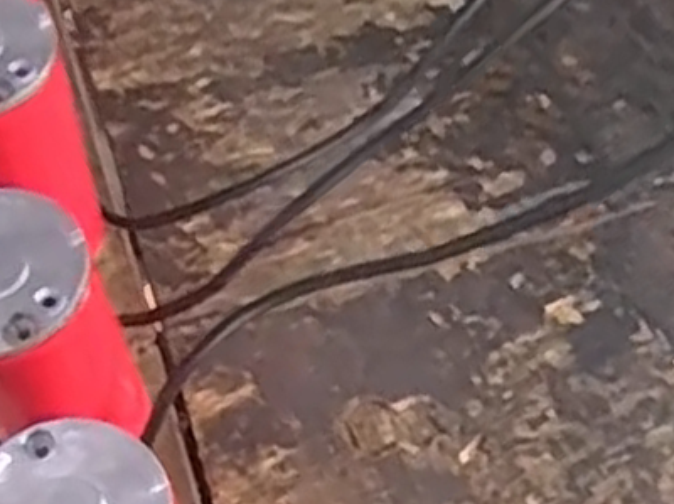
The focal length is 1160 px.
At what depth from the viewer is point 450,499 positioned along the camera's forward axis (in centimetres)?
59.6

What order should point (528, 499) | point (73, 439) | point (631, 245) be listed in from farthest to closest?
point (631, 245) > point (528, 499) > point (73, 439)

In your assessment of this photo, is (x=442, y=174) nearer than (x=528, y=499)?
No

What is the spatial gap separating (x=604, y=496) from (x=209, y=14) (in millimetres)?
401

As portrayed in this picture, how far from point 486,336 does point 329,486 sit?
0.125 metres

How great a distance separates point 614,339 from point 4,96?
34.7 cm

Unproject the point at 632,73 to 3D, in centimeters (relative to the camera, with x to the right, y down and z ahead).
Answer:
(18.2, -10.9, 75.4)

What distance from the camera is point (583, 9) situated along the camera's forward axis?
77.5cm

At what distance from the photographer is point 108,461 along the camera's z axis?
0.421m

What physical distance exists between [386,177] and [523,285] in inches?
4.12

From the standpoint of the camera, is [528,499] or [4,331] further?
[528,499]

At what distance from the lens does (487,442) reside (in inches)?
24.16

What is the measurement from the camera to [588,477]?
23.74 inches

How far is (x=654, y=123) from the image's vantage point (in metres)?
0.733

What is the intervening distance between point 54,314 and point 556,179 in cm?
35.6

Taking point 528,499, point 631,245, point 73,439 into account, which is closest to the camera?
point 73,439

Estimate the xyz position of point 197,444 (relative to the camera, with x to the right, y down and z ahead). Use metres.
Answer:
(-0.074, 0.102, 0.609)

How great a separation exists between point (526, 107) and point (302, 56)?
0.144m

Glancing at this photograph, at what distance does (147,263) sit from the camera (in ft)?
2.205

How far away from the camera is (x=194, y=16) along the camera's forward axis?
2.557 ft

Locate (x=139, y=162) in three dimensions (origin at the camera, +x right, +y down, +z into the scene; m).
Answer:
(-0.120, -0.054, 0.707)

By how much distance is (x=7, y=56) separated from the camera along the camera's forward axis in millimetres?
530

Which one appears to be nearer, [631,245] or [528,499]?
[528,499]
